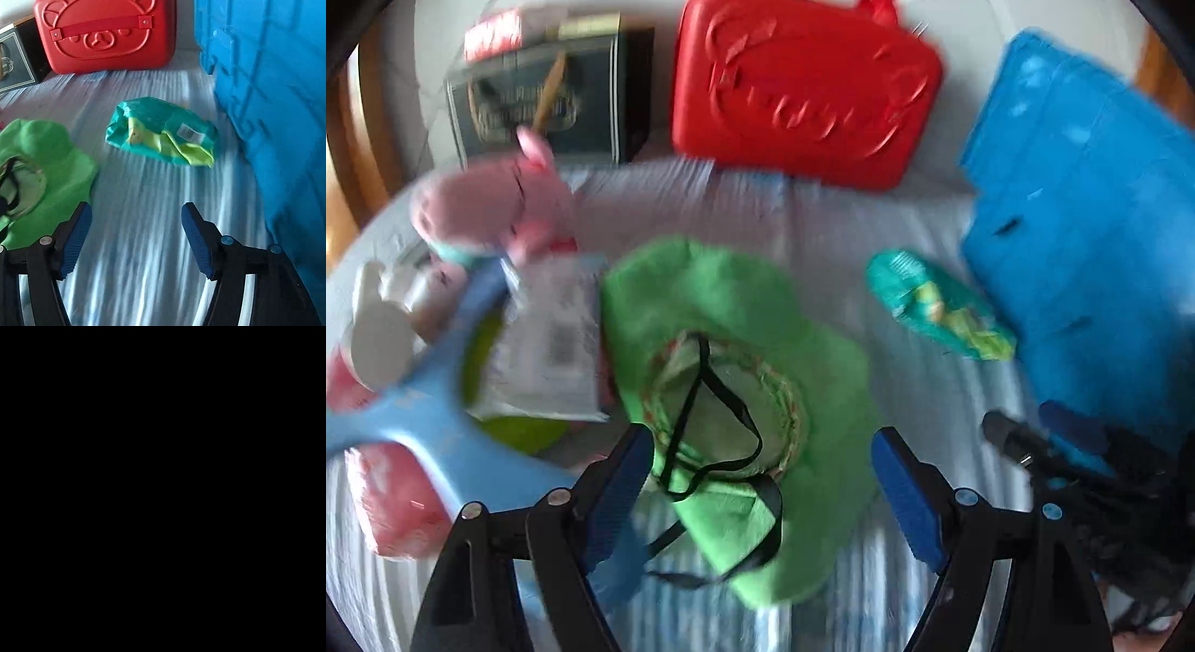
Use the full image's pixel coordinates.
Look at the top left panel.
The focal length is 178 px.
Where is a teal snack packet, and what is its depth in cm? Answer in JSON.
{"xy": [163, 132], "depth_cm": 20.7}
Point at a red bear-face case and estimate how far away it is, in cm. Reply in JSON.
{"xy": [105, 20], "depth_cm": 25.2}
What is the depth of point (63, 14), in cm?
23.7
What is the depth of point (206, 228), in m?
0.080
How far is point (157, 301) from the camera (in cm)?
13.5
